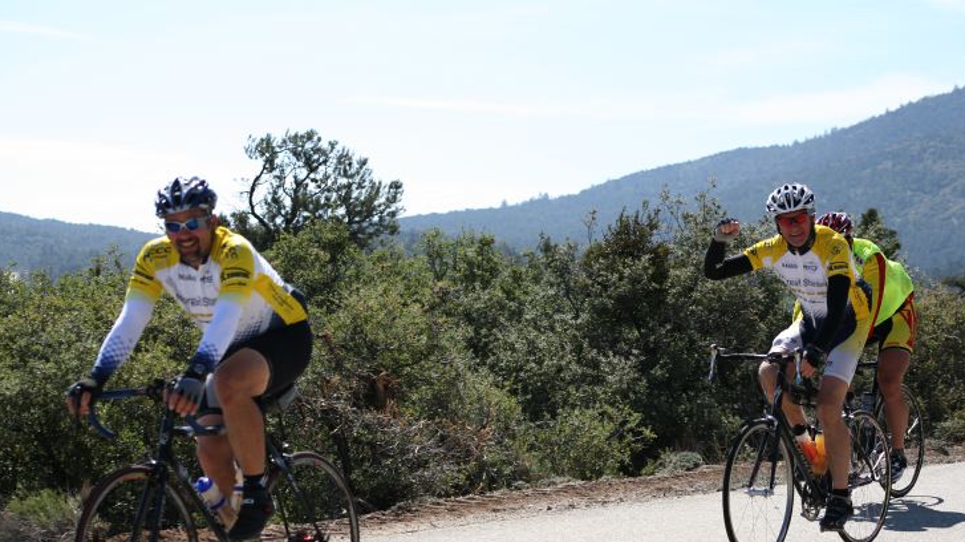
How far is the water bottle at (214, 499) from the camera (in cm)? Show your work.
Endpoints: (192, 483), (232, 525)
Actual size ≈ 28.0 cm
Size in the image = √((232 - 192)² + (525 - 483)²) = 58 px
Focal length ≈ 1110 px
Distance from the camera = focal length × actual size / size in the image = 1110 × 28.0 / 58 = 535.9 cm
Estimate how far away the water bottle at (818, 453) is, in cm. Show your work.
Endpoints: (816, 434), (822, 475)
Actual size ≈ 28.8 cm
Size in the image = √((822 - 816)² + (475 - 434)²) = 41 px
Distance from the camera = focal length × actual size / size in the image = 1110 × 28.8 / 41 = 779.7 cm
